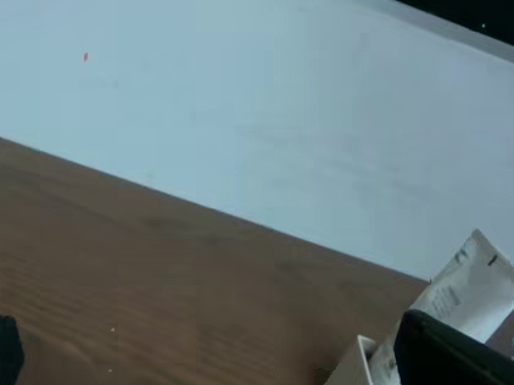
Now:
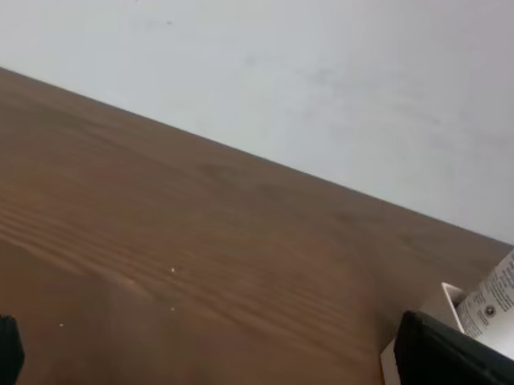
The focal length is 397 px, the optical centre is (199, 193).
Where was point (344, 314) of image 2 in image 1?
[278, 365]
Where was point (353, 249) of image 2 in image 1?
[291, 297]
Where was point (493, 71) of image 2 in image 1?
[409, 130]
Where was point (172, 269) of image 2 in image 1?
[112, 329]
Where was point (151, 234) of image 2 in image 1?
[93, 292]
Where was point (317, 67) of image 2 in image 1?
[255, 125]
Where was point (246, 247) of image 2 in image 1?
[187, 302]
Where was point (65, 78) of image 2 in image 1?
[15, 132]
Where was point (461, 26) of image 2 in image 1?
[378, 92]
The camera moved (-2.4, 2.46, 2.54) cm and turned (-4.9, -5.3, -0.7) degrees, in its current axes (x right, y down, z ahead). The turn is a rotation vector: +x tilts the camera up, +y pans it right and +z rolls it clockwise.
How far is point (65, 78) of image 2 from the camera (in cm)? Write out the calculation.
Same point in image 1: (15, 132)
Lens distortion: small
With the camera's turn undone = (15, 132) rotated by (4.9, 5.3, 0.7) degrees = (56, 98)
Shift in y = 98 − 78 = 20 px
Pixels from centre = 98 − 193 = -95 px
Depth = (focal length × move down − pixels from centre × move ahead) / shift = (397 × 2.46 − (-95) × 2.54) / 20 = (976.62 − (-241.3)) / 20 = 1217.92 / 20 = 60.9 cm
